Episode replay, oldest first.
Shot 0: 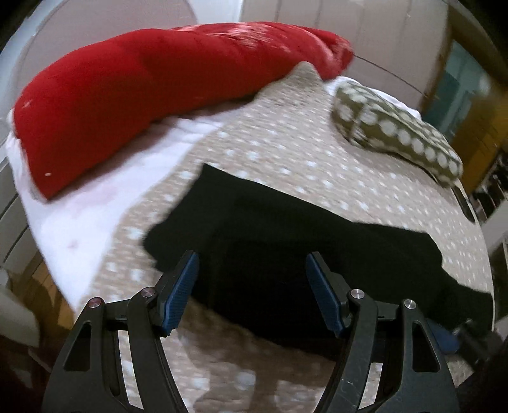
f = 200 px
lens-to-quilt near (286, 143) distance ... 31 cm.
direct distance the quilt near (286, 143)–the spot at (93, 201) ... 30 cm.
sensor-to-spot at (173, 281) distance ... 8 cm.
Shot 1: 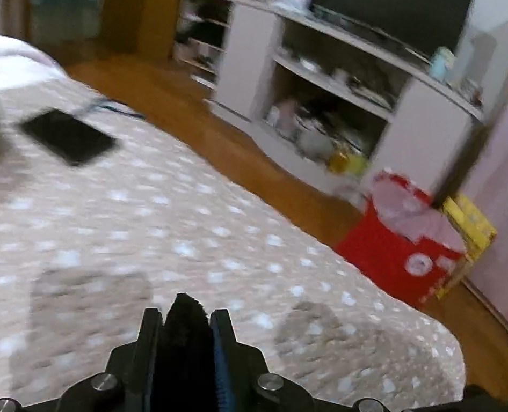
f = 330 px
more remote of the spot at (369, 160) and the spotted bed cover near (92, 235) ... The spot at (369, 160).
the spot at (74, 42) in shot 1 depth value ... 251 cm.
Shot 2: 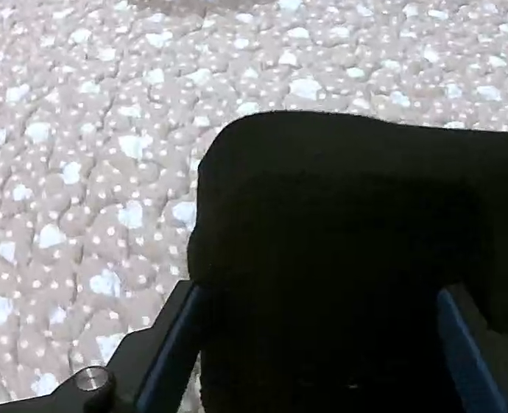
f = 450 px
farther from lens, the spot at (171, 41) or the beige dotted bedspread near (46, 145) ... The spot at (171, 41).
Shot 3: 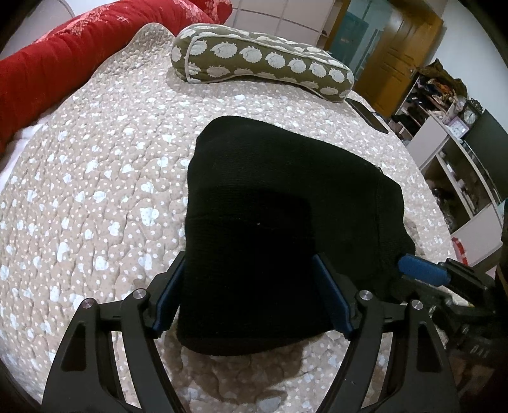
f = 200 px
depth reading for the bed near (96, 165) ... 15 cm.
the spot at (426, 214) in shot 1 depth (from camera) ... 104 cm.
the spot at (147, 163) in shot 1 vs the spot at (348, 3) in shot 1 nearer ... The spot at (147, 163) in shot 1.
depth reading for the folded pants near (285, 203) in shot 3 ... 11 cm.
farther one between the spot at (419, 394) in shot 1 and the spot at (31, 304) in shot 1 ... The spot at (419, 394) in shot 1.
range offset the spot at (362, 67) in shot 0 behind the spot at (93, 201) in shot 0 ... 117 cm.
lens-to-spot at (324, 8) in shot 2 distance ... 28 cm.
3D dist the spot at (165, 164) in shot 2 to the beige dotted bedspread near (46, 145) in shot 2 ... 7 cm.
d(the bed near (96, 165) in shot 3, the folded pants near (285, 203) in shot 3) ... 19 cm.
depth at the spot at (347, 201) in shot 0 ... 24 cm.
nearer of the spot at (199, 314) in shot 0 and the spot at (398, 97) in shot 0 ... The spot at (199, 314) in shot 0.
